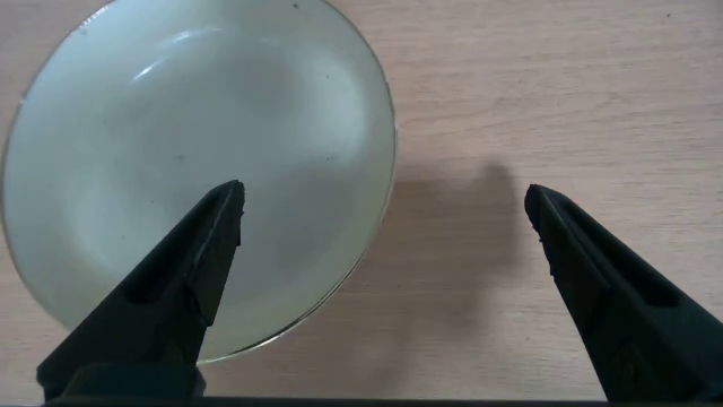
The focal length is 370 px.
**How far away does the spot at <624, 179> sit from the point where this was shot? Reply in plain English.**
The camera sees the spot at <624, 179> at a depth of 16.3 cm.

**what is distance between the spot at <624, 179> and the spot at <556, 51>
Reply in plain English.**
The distance of the spot at <624, 179> from the spot at <556, 51> is about 7.1 cm.

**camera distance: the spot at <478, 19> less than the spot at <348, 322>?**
no

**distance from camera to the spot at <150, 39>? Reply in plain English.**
The spot at <150, 39> lies at roughly 19.3 cm from the camera.

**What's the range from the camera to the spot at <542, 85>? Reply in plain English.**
The range from the camera to the spot at <542, 85> is 18.0 cm.

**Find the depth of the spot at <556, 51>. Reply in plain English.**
From the look of it, the spot at <556, 51> is 18.4 cm from the camera.

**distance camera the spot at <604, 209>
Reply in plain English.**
The camera's distance to the spot at <604, 209> comes out to 16.1 cm.

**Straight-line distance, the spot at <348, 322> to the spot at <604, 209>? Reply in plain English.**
From the spot at <348, 322> to the spot at <604, 209> it is 12.1 cm.

